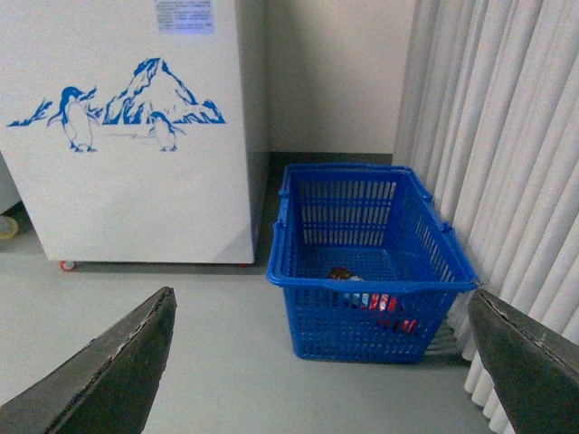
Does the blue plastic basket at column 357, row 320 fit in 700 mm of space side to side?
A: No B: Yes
B
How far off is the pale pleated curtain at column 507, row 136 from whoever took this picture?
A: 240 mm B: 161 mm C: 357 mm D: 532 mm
D
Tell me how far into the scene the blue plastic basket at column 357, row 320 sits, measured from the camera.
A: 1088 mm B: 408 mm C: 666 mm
C
